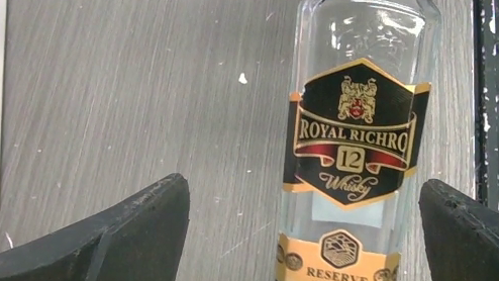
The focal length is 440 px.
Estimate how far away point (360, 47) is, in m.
0.20
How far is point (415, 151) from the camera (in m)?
0.20
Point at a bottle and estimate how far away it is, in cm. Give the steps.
Location: (368, 14)
Opposite edges: (287, 136), (418, 152)
Span in pixels = √((418 − 287)² + (152 − 136)²) = 132 px
Actual span ≈ 6.2 cm
Depth = focal length × actual span ÷ span in pixels = 440 × 6.2 ÷ 132 = 20.7 cm
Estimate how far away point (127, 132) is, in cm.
38.3
